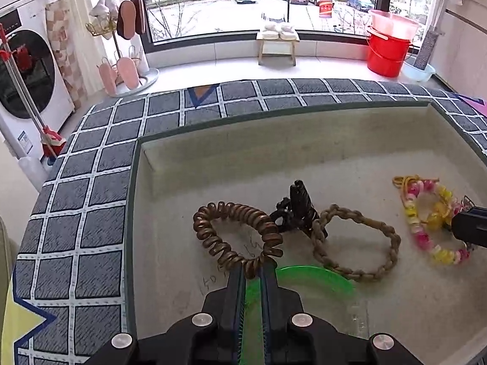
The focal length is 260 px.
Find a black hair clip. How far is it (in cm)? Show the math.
Pixel: (296, 213)
Endpoints: (281, 199), (312, 223)
Apparent span = sqrt((312 - 281)^2 + (223 - 199)^2) = 39 px
Real span ≈ 2.3 cm
Distance = focal length * real span / apparent span = 260 * 2.3 / 39 = 15.3 cm
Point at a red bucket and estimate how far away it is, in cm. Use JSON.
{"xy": [387, 54], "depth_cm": 137.9}
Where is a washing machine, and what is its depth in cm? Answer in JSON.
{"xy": [43, 84], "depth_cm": 97.7}
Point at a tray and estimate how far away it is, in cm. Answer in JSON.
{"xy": [445, 312], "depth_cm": 12.2}
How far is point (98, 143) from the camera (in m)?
0.233
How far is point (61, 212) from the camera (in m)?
0.179
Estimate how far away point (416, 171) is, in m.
0.198
